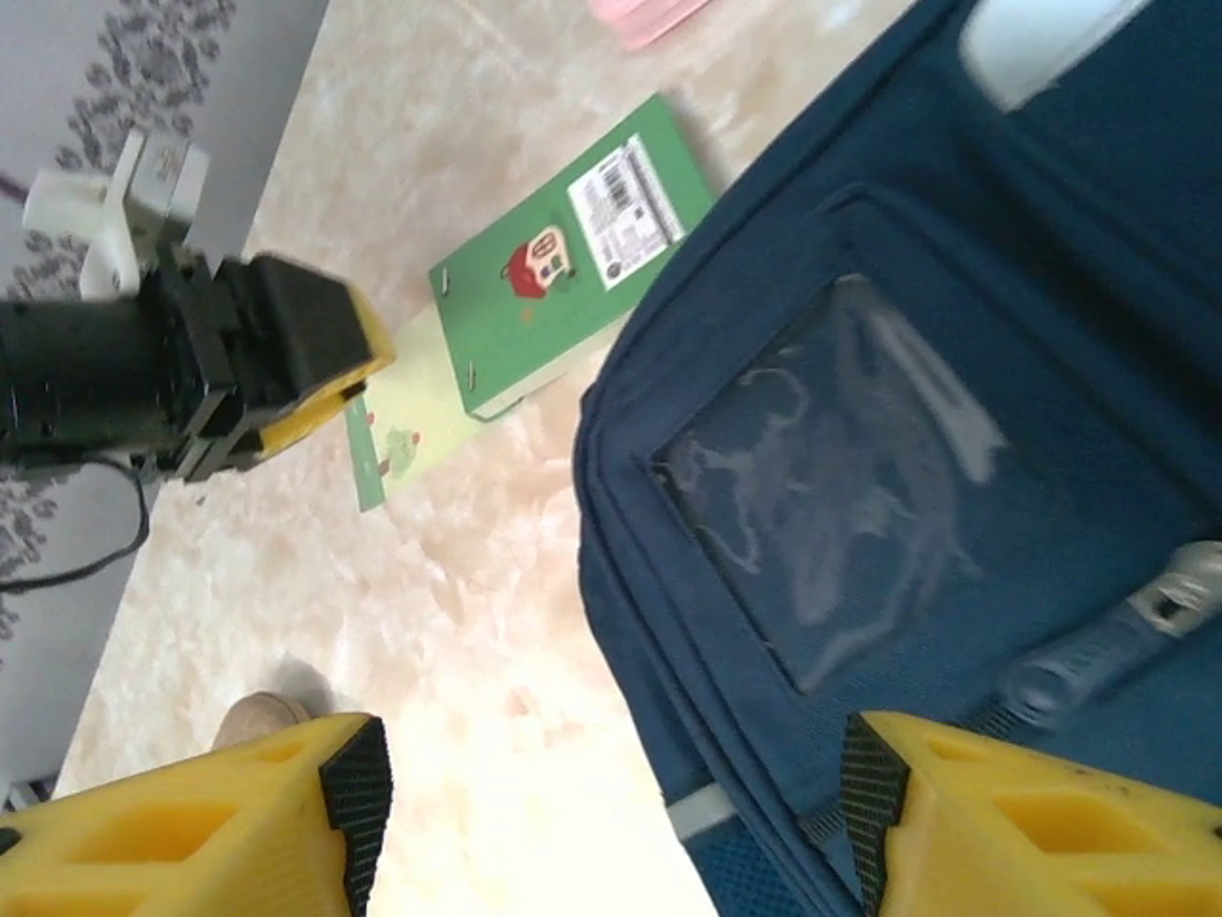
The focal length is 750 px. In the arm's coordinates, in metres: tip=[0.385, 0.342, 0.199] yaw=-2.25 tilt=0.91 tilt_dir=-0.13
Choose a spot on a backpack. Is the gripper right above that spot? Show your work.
Backpack: at (917, 478)
Where the gripper would land: (852, 720)
Error right in the image ≈ 0.021 m
Error up in the image ≈ 0.053 m
Image right, in the arm's axes = (cos(yaw), sin(yaw)) = (cos(-2.25), sin(-2.25)) = (-0.628, -0.778)
Image up, in the arm's axes = (-sin(yaw), cos(yaw)) = (0.778, -0.628)
Move = error right × image right + error up × image up = 0.021 × (-0.628, -0.778) + 0.053 × (0.778, -0.628) = (0.028, -0.050) m
Goal = tip + move = (0.385, 0.342) + (0.028, -0.050) = (0.413, 0.292) m
Distance to move = √(0.028² + (-0.050)²) = 0.057 m
Lined up (within 0.02 m)? 0.057 ≥ 0.02, so no
